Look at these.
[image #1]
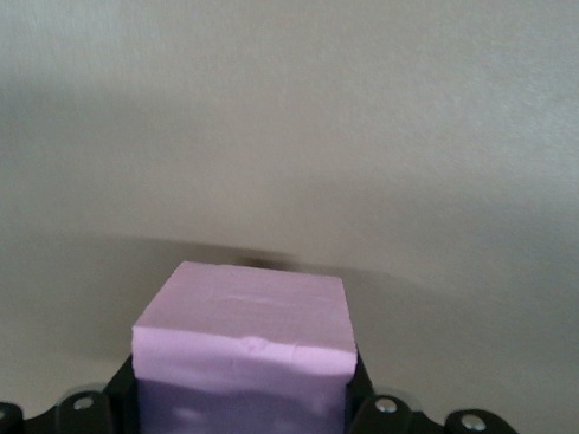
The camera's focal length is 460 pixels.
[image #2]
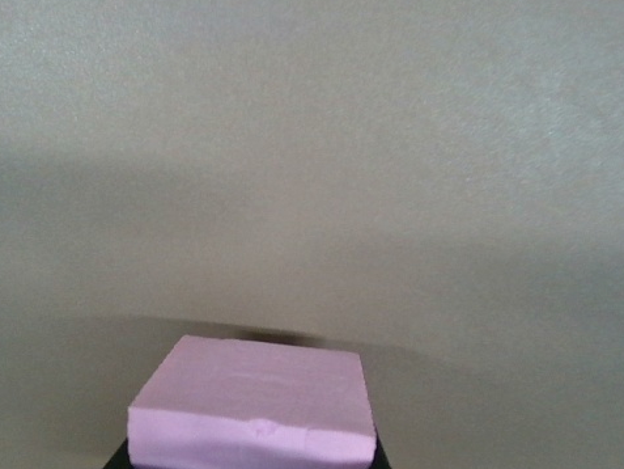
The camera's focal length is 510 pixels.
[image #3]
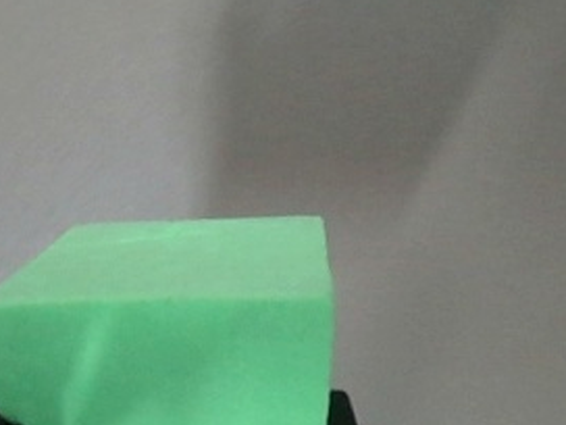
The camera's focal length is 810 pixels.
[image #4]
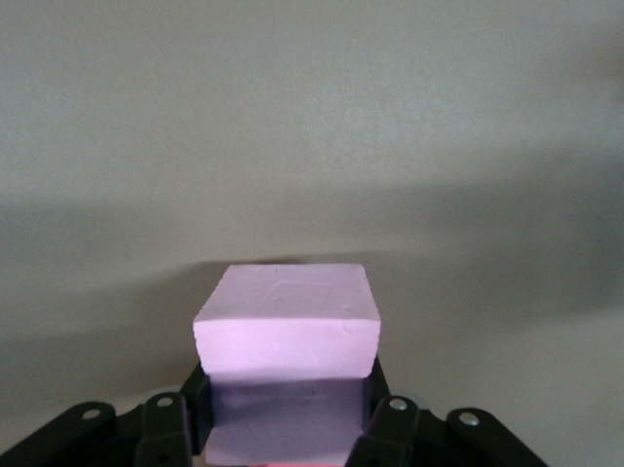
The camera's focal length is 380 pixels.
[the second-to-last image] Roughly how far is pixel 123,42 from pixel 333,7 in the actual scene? ~6.8 cm
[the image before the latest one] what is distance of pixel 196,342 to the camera ~12.8 cm
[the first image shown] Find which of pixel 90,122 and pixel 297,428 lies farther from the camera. pixel 90,122
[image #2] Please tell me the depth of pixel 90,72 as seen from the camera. ~18.6 cm
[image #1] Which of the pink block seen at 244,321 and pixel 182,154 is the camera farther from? pixel 182,154
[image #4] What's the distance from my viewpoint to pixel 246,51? ~19.7 cm
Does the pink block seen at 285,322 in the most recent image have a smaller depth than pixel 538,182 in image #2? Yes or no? yes
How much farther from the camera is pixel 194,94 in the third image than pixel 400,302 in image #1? 3.6 cm
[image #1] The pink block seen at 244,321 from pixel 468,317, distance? ~13.6 cm
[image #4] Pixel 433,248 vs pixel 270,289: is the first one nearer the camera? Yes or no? no
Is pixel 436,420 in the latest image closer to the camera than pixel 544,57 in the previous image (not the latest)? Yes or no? yes
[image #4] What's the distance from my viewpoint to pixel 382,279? ~24.1 cm
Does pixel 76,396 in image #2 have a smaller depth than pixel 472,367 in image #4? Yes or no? yes
